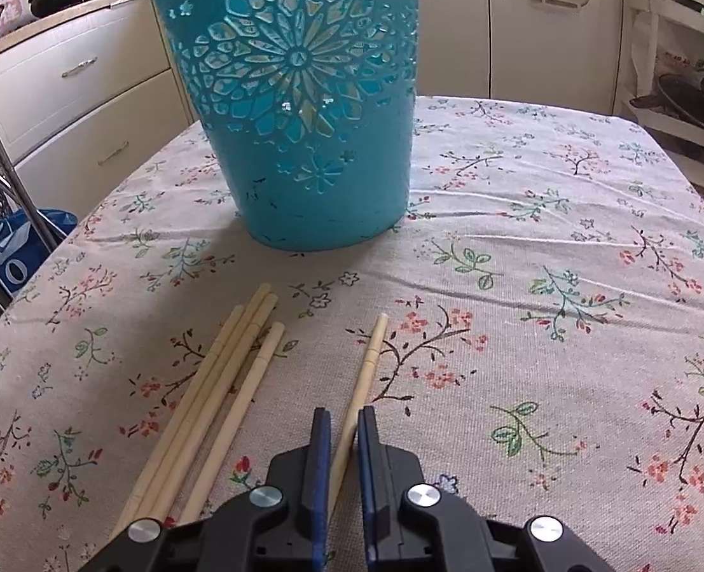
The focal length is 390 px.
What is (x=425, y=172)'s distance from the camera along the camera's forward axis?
0.827ft

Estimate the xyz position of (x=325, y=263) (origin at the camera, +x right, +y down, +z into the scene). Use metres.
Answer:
(-0.013, -0.011, 0.193)

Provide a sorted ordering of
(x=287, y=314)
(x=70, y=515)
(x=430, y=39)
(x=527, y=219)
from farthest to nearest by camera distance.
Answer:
1. (x=430, y=39)
2. (x=527, y=219)
3. (x=287, y=314)
4. (x=70, y=515)

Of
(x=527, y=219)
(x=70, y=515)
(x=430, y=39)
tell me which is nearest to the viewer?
(x=70, y=515)

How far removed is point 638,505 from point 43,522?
22.0 centimetres

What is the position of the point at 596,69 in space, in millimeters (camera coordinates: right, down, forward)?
(657, -609, 790)

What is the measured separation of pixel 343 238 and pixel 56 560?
0.196m

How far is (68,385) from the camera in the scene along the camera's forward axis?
0.491 ft

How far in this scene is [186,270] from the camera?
0.203 m

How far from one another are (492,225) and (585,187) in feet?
0.295

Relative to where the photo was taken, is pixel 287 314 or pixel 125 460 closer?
pixel 125 460

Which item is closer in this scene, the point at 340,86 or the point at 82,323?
the point at 340,86

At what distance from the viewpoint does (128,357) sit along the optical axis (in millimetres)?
160

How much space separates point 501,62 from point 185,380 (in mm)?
1117

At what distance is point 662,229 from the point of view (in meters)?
0.185

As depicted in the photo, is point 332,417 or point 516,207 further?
point 516,207

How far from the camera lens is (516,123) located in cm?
30.4

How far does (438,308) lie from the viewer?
0.163 metres

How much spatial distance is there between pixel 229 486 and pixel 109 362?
0.094m

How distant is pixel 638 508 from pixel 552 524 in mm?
61

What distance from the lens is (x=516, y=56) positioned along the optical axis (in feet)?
2.870

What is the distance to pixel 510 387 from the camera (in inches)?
5.09

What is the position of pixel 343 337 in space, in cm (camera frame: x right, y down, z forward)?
(-0.3, 2.1, 15.7)
